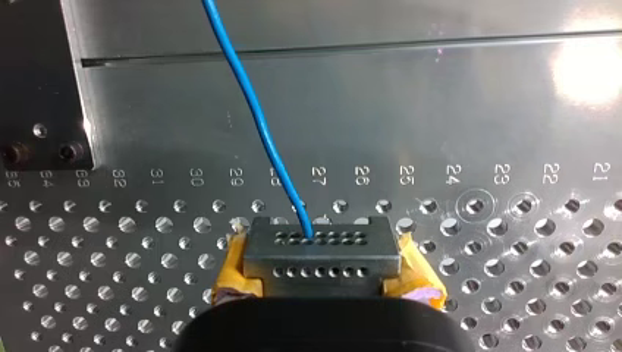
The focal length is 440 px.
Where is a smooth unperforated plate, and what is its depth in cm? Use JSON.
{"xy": [440, 96], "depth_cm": 18.7}
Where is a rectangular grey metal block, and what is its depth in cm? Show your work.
Pixel: (323, 250)
Edges: (242, 258), (399, 256)
Size in the image = √((399 − 242)² + (258 − 256)²) = 157 px
Physical size ≈ 4.1 cm
Distance from the camera = focal length × physical size ÷ size in the image = 440 × 4.1 ÷ 157 = 11.5 cm
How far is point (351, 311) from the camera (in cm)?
7.6
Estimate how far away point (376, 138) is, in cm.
19.6
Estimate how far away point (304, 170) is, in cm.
20.5
